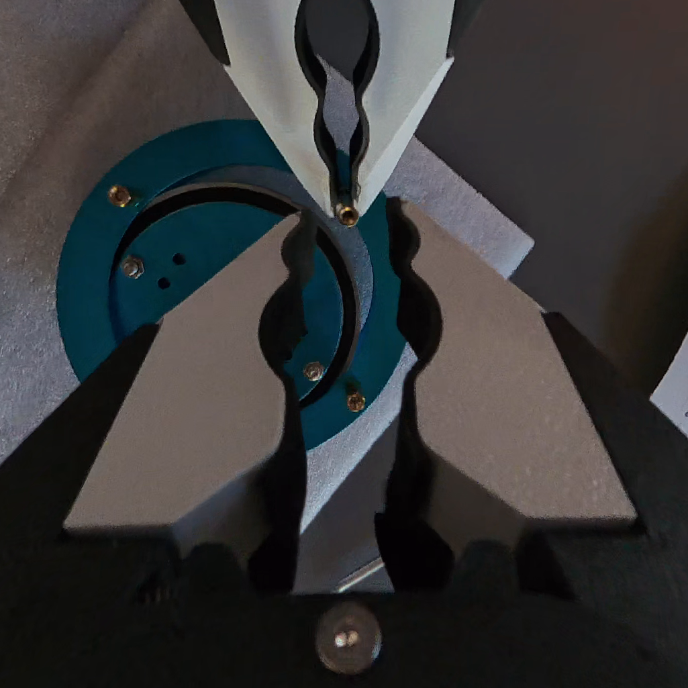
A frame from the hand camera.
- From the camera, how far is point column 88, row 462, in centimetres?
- 7.5 centimetres
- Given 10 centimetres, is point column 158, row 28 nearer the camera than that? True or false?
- false
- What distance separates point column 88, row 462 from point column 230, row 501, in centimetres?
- 2.0 centimetres
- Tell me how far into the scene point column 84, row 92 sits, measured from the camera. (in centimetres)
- 18.3 centimetres
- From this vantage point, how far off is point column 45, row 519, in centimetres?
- 6.9 centimetres
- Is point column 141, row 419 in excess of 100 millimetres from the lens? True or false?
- false
